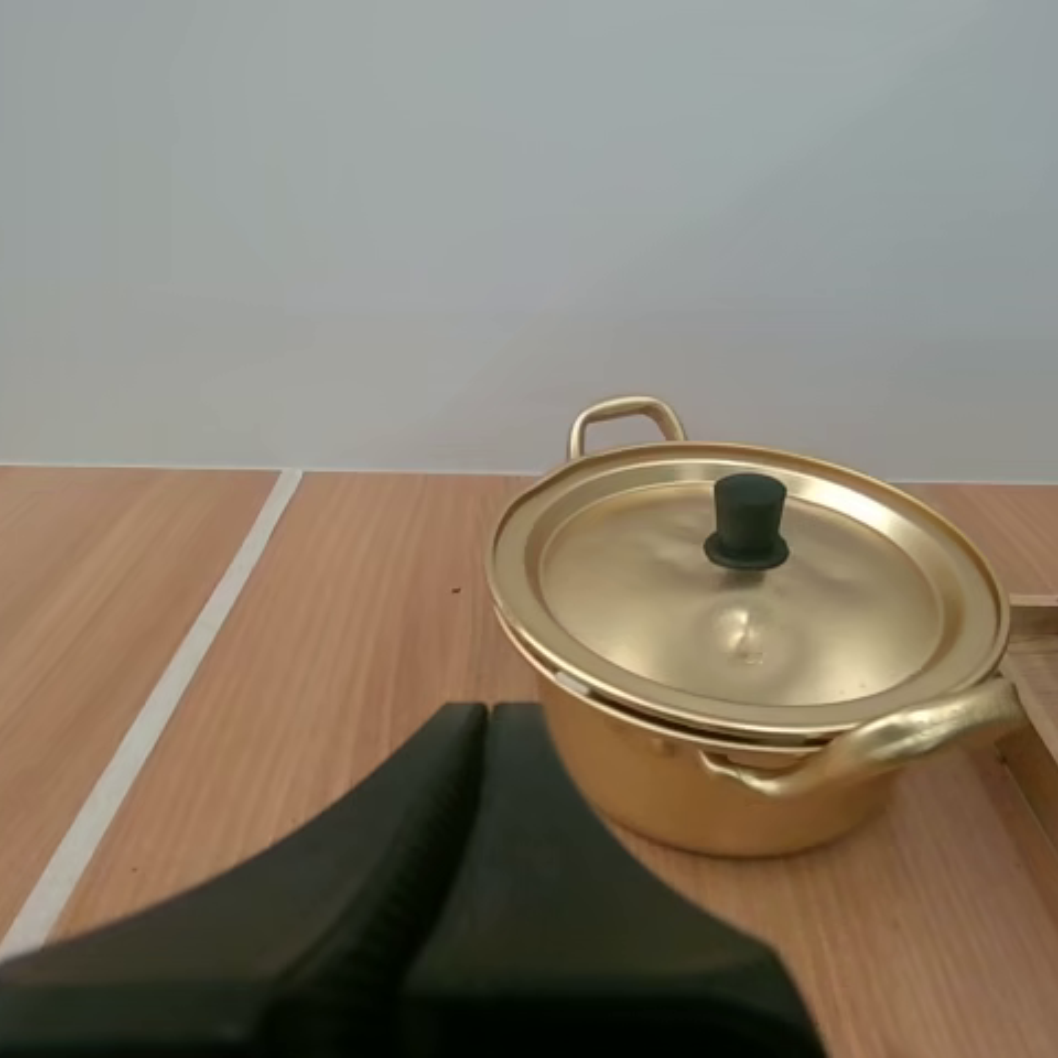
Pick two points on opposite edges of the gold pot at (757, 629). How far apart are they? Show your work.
Actual span: about 19.0 cm
Edges: (613, 402), (870, 815)
Apparent span = sqrt((870 - 613)^2 + (815 - 402)^2) = 486 px
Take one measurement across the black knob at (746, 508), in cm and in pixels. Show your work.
Actual span: about 3.1 cm
Edges: (746, 474), (746, 569)
Apparent span = 569 - 474 = 95 px
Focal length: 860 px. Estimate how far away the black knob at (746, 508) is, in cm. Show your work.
Depth = focal length * actual span / apparent span = 860 * 3.1 / 95 = 28.1 cm
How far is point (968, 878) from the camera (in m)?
0.270
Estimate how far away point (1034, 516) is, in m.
0.473
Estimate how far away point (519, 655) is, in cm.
35.9
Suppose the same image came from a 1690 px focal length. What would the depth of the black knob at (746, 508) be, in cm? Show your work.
Depth = focal length * actual span / apparent span = 1690 * 3.1 / 95 = 55.1 cm
